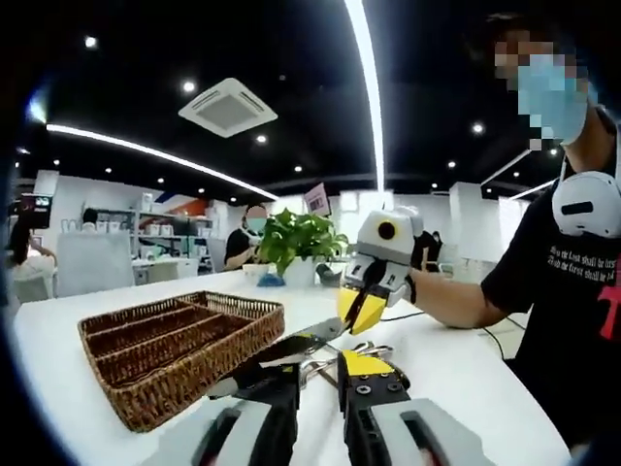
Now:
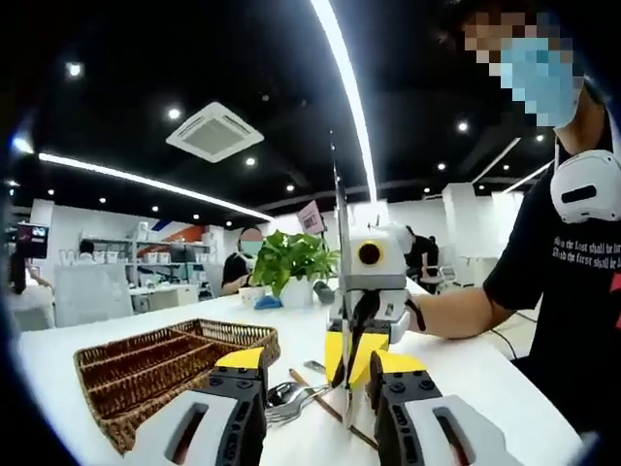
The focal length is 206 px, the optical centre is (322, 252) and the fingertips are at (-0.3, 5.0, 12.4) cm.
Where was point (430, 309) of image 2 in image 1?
[428, 288]
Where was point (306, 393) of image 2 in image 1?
[310, 367]
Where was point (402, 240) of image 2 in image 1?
[415, 223]
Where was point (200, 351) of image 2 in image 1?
[207, 323]
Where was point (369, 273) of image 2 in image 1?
[383, 246]
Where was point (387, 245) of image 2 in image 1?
[402, 225]
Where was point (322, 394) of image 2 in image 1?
[326, 368]
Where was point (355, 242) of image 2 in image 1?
[375, 217]
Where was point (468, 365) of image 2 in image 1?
[461, 353]
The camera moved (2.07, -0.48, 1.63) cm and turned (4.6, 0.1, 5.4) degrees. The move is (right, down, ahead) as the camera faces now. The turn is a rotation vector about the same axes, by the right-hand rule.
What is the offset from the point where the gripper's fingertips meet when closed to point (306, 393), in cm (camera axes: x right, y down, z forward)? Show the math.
Match in image 1: (310, 367)
Lens distortion: too large to triangulate
Estimated depth ≈ 21.0 cm
Right of the camera ≈ -2.0 cm
Down from the camera ≈ 17.4 cm
From the fingertips = (right, down, depth) - fingertips = (-2.0, 17.4, 21.0) - (-0.3, 5.0, 12.4) = (-1.7, 12.4, 8.6) cm
Is that point where the fingertips would close? no
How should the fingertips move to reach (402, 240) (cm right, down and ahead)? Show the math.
Match in image 1: (415, 223)
Lens distortion: too large to triangulate
Estimated depth ≈ 21.2 cm
Right of the camera ≈ 8.7 cm
Down from the camera ≈ -1.4 cm
From the fingertips = (right, down, depth) - fingertips = (8.7, -1.4, 21.2) - (-0.3, 5.0, 12.4) = (9.0, -6.4, 8.8) cm
Is that point where the fingertips would close? no
